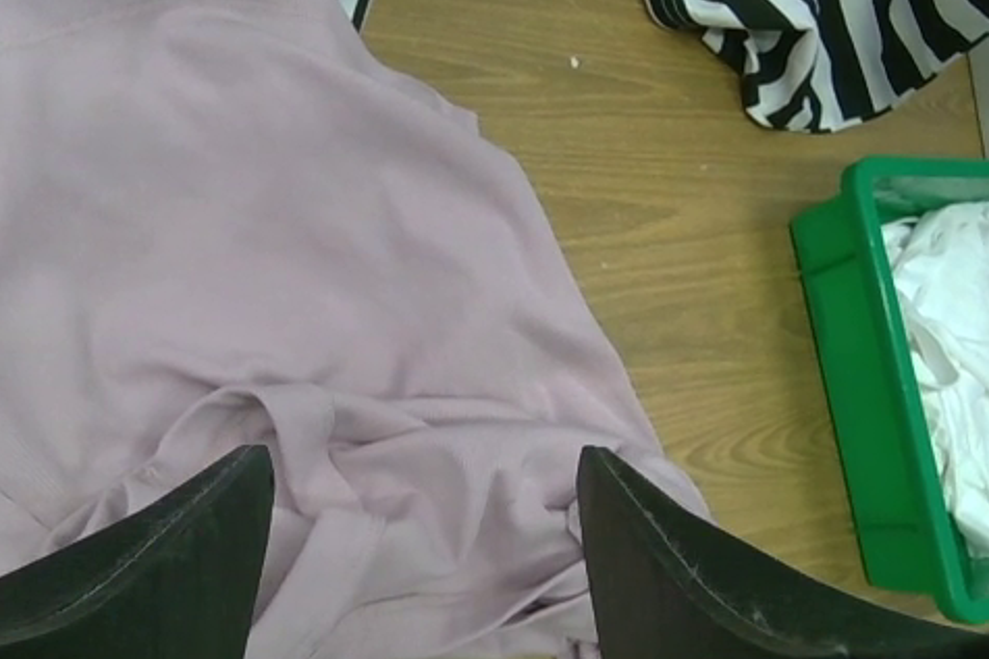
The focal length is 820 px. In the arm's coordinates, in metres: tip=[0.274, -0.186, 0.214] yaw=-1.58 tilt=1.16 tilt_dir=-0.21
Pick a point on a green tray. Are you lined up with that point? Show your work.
Green tray: at (913, 545)
Where the gripper would land if it went straight down: (234, 517)
Error right in the picture ~ 0.341 m
Error up in the picture ~ -0.009 m
Picture right, in the arm's axes = (cos(yaw), sin(yaw)) = (cos(-1.58), sin(-1.58)) = (-0.009, -1.000)
Picture up, in the arm's axes = (-sin(yaw), cos(yaw)) = (1.000, -0.009)
Move = error right * picture right + error up * picture up = 0.341 * (-0.009, -1.000) + (-0.009) * (1.000, -0.009) = (-0.012, -0.341) m
Target = tip + move = (0.274, -0.186) + (-0.012, -0.341) = (0.262, -0.527) m
Length of the move = sqrt((-0.012)**2 + (-0.341)**2) = 0.341 m
Lined up (within 0.02 m)? 0.341 >= 0.02, so no
